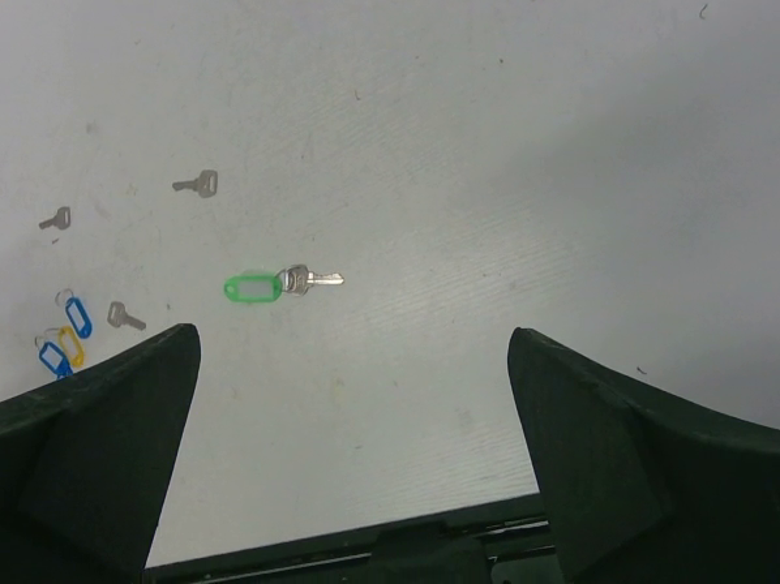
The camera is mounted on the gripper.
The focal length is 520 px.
If tape were laid horizontally from the left edge of the picture, which would it reach only using more tape, the small light-green plastic key tag located at column 251, row 290 or the silver key located at column 118, row 316?
the small light-green plastic key tag
Drawing a vertical line through the small light-green plastic key tag located at column 251, row 290, how many of the silver key located at column 118, row 316 and the small light-green plastic key tag located at column 251, row 290 lie strictly to its right in the picture: none or one?
none
